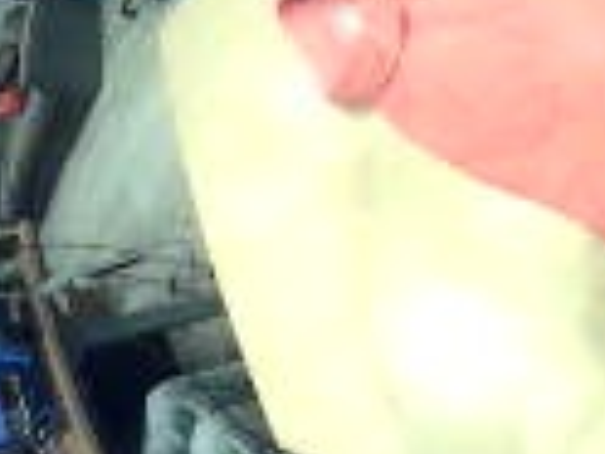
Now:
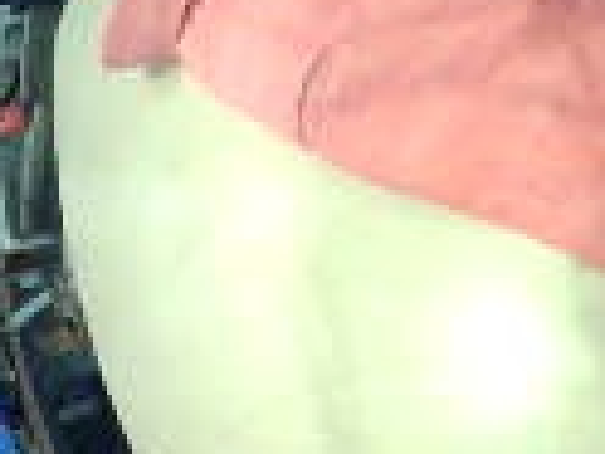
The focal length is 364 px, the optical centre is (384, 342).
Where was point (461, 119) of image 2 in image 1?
[514, 165]
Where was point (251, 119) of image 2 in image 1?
[426, 149]
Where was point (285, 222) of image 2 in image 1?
[443, 191]
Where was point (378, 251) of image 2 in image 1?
[483, 203]
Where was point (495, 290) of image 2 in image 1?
[522, 215]
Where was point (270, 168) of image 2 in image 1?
[437, 170]
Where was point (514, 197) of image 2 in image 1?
[529, 188]
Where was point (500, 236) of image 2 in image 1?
[524, 199]
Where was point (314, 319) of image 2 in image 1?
[453, 228]
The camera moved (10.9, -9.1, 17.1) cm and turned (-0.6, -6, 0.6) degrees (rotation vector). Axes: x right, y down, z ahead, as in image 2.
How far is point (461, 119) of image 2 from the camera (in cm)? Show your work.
In image 1: (514, 165)
Lens distortion: too large to triangulate
Depth by eye ≈ 7.3 cm
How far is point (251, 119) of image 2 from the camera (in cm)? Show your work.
In image 1: (426, 149)
Lens distortion: too large to triangulate
Depth by eye ≈ 10.8 cm
